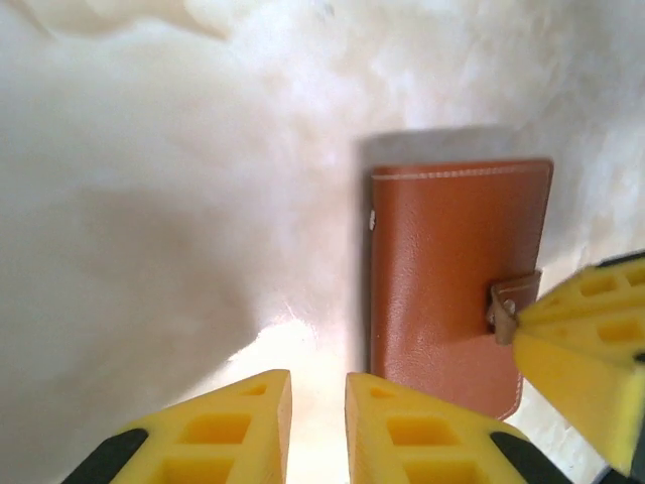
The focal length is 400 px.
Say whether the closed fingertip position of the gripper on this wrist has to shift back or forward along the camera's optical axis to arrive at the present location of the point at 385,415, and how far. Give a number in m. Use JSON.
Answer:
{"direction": "back", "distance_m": 0.025}

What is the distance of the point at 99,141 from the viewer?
0.079 m

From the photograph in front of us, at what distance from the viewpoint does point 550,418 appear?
0.224 m

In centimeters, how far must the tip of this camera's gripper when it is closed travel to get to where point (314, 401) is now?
3.2

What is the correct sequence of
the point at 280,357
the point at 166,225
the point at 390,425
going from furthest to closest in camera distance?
the point at 280,357 → the point at 166,225 → the point at 390,425

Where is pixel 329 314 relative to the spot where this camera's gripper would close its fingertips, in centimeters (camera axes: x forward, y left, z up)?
(2.6, -0.3, 1.4)

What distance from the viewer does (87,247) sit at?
0.081 metres

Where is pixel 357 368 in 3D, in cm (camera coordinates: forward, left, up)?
(13.0, -1.4, -4.0)

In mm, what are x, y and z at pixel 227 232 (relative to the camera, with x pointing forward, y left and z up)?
(98, 22, 3)

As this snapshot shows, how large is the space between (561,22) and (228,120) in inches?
6.16

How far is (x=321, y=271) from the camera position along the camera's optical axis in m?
0.116

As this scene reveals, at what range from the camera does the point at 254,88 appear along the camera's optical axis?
3.76 inches

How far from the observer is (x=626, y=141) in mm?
219

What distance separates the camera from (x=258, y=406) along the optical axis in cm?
7.2

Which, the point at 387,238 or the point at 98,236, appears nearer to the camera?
the point at 98,236

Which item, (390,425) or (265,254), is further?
(265,254)

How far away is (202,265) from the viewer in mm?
96

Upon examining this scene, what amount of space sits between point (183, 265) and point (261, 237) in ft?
0.068

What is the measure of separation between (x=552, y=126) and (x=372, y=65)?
0.351ft

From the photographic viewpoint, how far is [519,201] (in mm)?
132

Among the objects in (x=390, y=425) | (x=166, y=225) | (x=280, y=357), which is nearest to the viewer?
(x=390, y=425)

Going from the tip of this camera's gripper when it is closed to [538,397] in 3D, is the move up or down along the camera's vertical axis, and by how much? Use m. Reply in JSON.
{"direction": "down", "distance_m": 0.047}

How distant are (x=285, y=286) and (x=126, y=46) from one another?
6.7 cm

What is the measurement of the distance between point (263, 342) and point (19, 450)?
0.185ft

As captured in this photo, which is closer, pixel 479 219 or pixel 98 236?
pixel 98 236

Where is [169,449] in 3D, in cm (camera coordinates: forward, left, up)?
(5.8, 2.2, -3.0)
